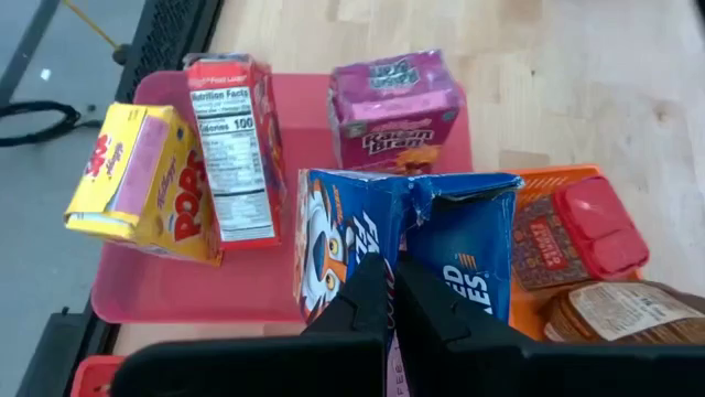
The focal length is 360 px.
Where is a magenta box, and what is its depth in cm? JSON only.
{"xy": [393, 99], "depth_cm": 20.7}
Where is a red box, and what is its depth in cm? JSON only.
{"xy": [235, 149], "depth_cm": 21.7}
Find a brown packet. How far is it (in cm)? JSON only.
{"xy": [617, 309], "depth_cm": 21.9}
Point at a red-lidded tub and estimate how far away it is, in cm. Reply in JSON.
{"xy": [596, 225], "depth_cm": 22.6}
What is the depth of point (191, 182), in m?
0.232
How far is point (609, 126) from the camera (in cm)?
34.7
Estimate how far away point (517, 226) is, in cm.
27.7
